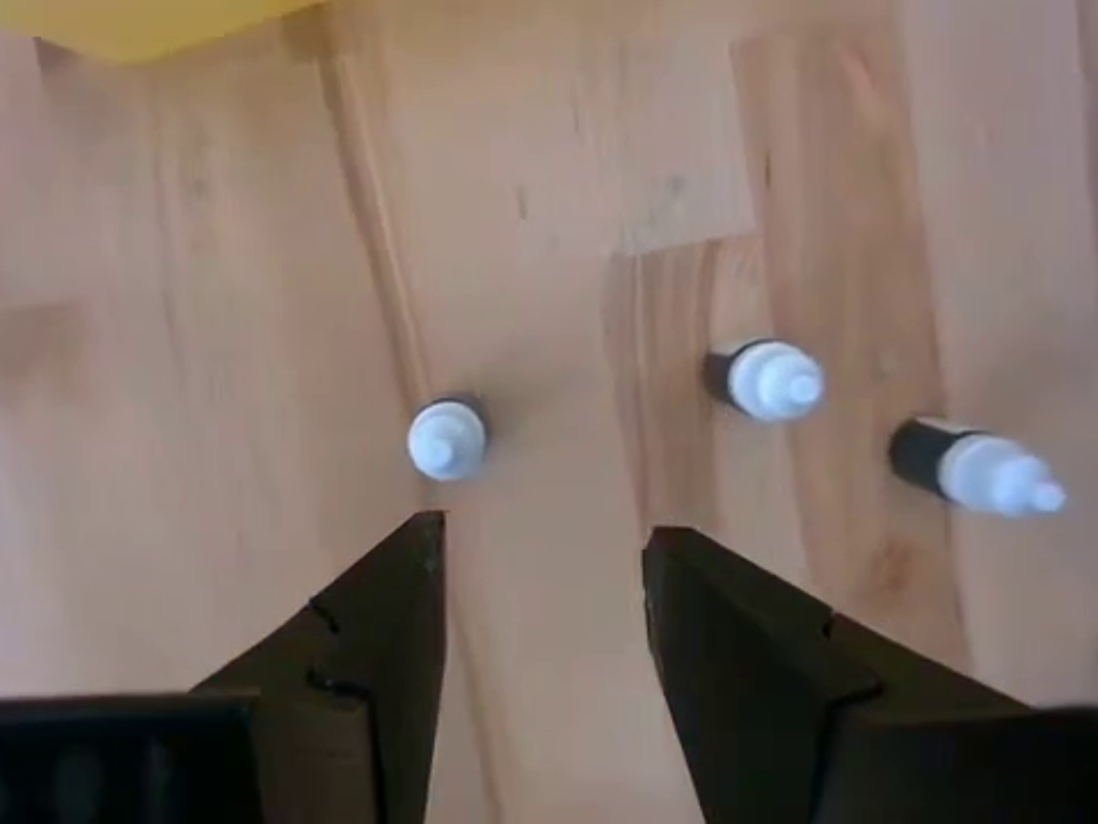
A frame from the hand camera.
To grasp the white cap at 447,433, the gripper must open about 0.018 metres.
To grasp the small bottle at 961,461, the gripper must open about 0.017 metres.
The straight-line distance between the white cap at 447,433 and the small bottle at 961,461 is 0.120 metres.
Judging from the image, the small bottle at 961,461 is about 0.045 metres long.
